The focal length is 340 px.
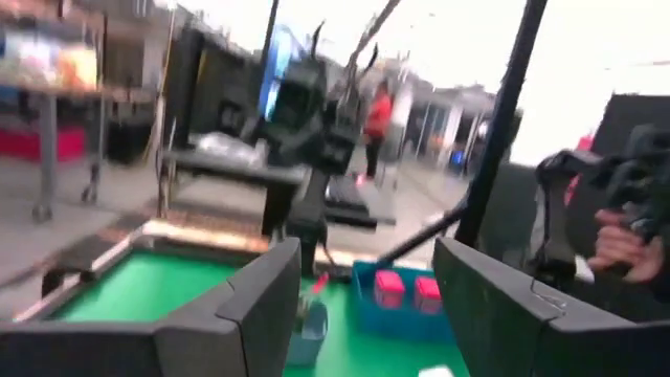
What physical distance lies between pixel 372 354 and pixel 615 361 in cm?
57.9

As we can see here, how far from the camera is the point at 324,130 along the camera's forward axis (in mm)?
434

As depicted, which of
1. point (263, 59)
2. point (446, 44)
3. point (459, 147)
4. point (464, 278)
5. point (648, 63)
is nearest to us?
point (464, 278)

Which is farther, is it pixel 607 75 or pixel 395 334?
pixel 607 75

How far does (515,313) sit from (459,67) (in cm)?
518.7

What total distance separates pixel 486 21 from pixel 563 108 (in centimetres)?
163.8

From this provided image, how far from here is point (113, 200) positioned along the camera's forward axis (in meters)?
3.137

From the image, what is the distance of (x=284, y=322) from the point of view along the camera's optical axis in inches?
3.37

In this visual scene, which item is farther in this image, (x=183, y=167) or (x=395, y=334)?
(x=183, y=167)

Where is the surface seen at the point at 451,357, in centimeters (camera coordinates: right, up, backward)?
(20.2, -29.4, -59.9)

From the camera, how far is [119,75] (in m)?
4.320

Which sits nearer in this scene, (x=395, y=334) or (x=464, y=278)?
(x=464, y=278)

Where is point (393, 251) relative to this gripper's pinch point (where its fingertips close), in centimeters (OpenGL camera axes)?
(11.6, -11.9, -67.1)

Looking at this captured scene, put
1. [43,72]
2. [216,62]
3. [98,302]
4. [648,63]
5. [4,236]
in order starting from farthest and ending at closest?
[648,63] → [43,72] → [4,236] → [216,62] → [98,302]

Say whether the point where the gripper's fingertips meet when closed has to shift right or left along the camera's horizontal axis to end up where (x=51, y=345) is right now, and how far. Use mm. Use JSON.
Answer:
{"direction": "left", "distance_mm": 40}

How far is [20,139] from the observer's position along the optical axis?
8.164 ft

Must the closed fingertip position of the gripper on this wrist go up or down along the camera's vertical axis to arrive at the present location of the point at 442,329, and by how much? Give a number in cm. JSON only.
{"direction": "down", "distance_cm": 23.2}

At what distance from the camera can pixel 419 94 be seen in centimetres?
489.9

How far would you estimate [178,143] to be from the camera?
3.667ft

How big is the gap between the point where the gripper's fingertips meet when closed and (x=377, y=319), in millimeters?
542

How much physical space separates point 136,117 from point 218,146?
3783 millimetres

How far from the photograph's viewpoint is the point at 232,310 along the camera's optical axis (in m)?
0.061

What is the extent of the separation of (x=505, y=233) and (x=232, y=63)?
1773mm

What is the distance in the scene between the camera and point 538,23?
663 mm

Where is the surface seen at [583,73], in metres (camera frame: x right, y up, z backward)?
(2.570, 1.235, -3.515)

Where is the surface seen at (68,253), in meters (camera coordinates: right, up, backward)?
(-1.752, -0.403, -2.183)

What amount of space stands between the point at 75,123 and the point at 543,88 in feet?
14.894
